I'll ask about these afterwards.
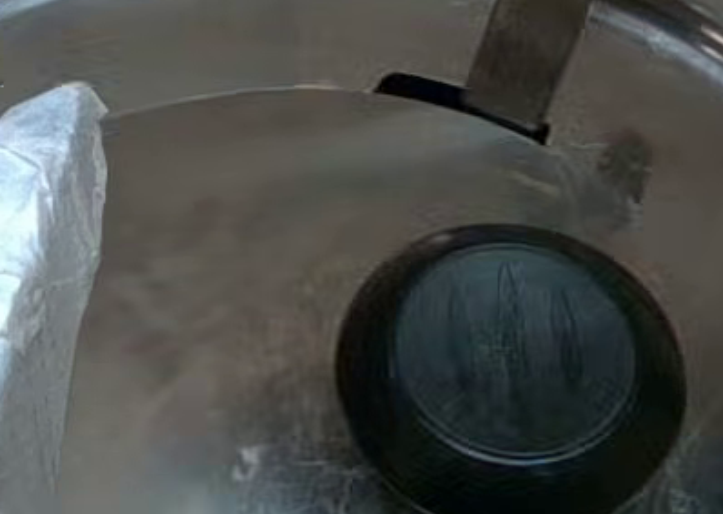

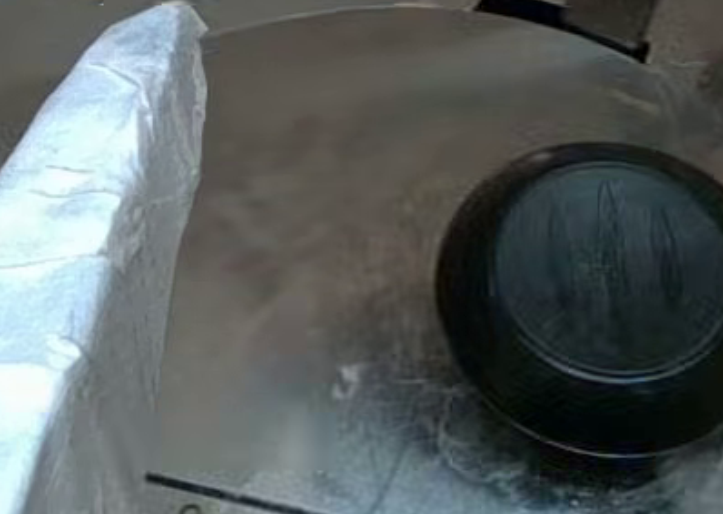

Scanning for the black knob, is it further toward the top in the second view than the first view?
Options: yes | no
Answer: yes
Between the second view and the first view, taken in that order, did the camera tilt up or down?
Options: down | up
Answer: up
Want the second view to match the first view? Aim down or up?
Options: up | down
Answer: up
